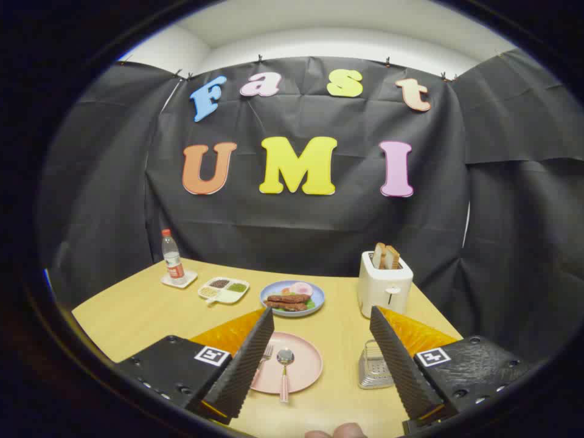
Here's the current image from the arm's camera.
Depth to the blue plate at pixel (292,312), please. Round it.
46 cm.
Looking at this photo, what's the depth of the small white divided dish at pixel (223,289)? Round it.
58 cm.
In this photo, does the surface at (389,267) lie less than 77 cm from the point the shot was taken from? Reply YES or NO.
YES.
